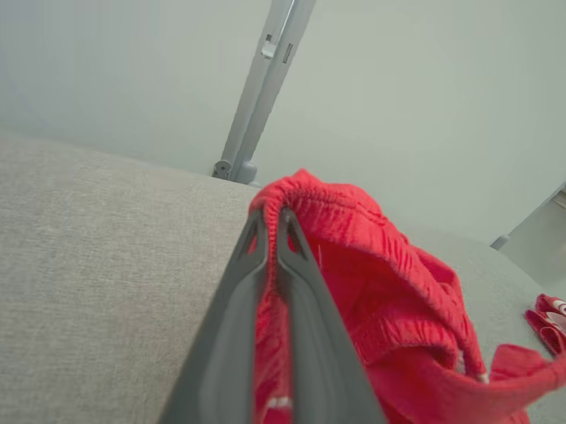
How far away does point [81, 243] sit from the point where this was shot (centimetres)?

17.7

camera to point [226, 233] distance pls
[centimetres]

24.1

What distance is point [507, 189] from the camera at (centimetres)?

81.8

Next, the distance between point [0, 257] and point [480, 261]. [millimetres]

550

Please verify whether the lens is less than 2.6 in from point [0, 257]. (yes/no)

No

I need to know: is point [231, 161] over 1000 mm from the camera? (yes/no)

No

